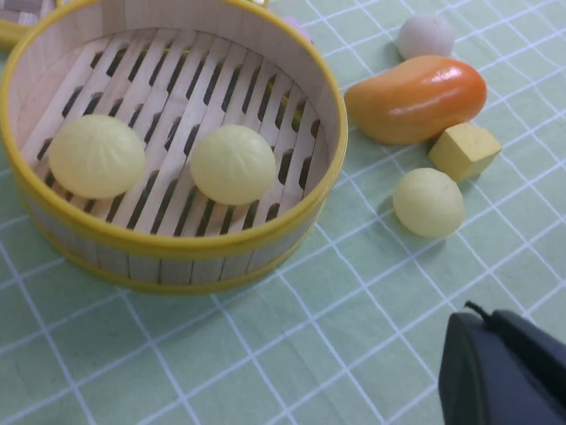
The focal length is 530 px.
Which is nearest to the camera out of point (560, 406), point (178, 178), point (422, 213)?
point (560, 406)

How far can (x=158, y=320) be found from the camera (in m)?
0.329

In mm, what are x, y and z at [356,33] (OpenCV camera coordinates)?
(74, -180, 543)

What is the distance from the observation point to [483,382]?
0.293 ft

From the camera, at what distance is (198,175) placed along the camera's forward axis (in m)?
0.344

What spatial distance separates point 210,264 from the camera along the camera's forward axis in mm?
315

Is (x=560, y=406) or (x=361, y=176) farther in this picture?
(x=361, y=176)

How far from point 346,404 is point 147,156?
208 mm

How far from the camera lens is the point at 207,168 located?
34.0 centimetres

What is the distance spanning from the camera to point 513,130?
1.708ft

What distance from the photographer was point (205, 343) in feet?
1.079

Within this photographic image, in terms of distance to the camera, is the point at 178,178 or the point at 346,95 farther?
the point at 346,95

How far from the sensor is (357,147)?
45.3cm

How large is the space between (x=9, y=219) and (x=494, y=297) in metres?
0.347

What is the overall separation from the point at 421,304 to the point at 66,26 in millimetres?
316

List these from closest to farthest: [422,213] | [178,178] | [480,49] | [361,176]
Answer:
[178,178] < [422,213] < [361,176] < [480,49]

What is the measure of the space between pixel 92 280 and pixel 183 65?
0.185 meters

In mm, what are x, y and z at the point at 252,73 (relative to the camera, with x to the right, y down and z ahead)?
(-24, -112, 430)

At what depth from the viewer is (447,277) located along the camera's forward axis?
0.404 m

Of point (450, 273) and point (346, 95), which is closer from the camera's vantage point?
point (450, 273)

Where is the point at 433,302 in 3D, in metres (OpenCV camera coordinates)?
(0.109, 0.065, 0.388)

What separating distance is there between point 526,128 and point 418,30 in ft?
0.469

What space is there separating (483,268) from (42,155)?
0.331m
